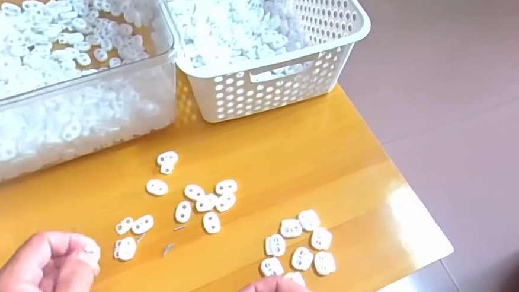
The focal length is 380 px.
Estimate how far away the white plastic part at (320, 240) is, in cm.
39.9
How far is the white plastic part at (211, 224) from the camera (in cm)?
40.8
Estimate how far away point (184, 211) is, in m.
0.41
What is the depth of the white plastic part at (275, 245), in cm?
39.8
